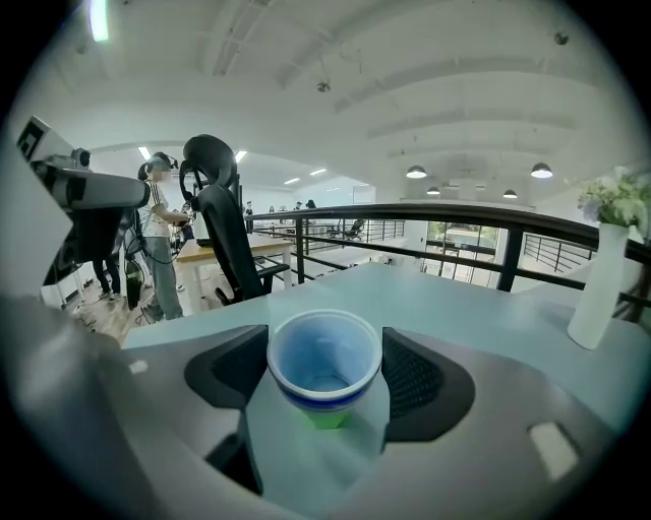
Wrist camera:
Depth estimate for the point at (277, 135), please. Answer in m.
2.4 m

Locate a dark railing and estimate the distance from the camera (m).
(407, 214), 0.7 m

